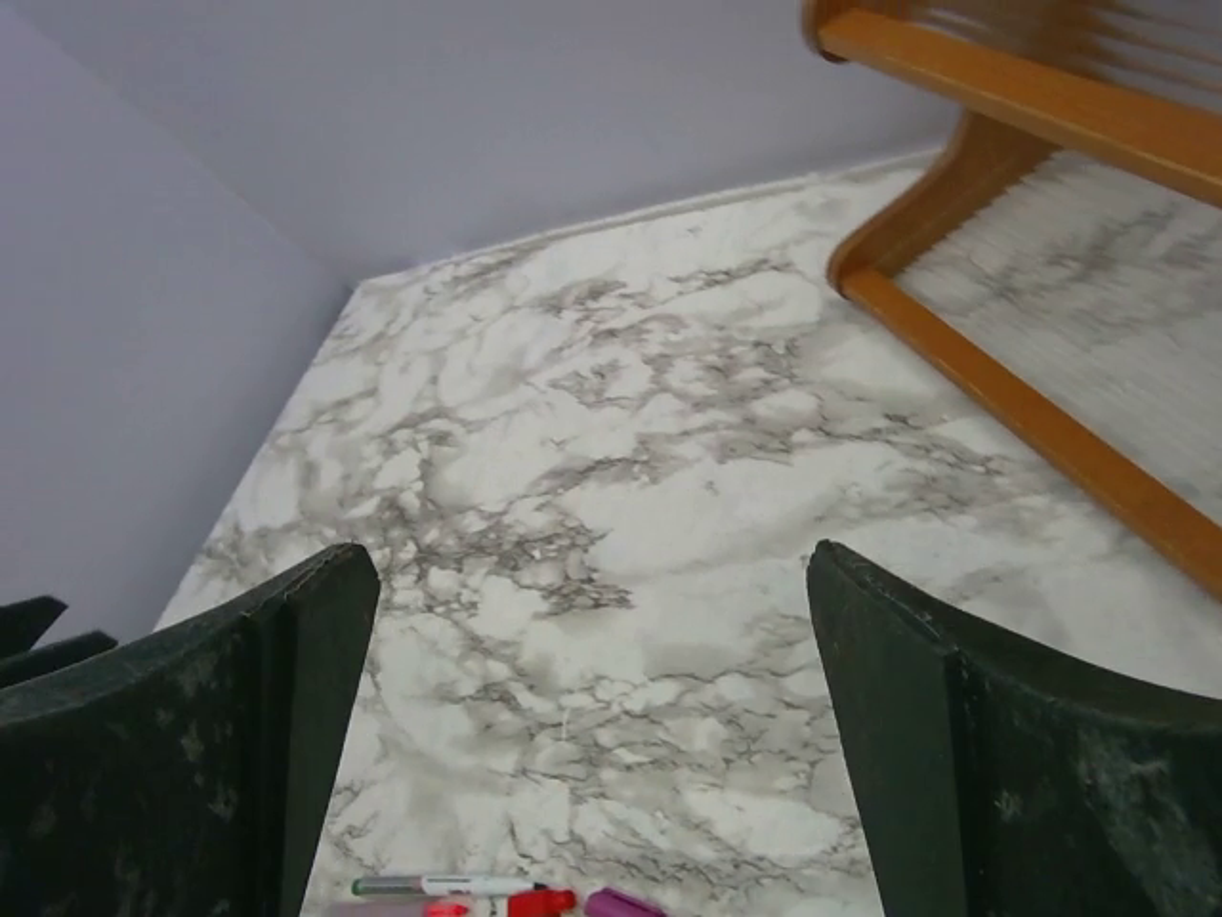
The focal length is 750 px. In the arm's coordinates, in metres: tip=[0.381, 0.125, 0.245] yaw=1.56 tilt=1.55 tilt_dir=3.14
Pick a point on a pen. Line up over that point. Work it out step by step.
Pen: pixel (449, 887)
Spot straight below the gripper: (899, 814)
Error right in the image ≈ -0.235 m
Error up in the image ≈ -0.005 m
Image right, in the arm's axes = (cos(yaw), sin(yaw)) = (cos(1.56), sin(1.56)) = (0.011, 1.000)
Image up, in the arm's axes = (-sin(yaw), cos(yaw)) = (-1.000, 0.011)
Move = error right * image right + error up * image up = -0.235 * (0.011, 1.000) + (-0.005) * (-1.000, 0.011) = (0.002, -0.235) m
Goal = tip + move = (0.381, 0.125) + (0.002, -0.235) = (0.383, -0.110) m
Length of the move = sqrt(0.002^2 + (-0.235)^2) = 0.235 m
Lined up already (within 0.02 m)? 0.235 >= 0.02, so no
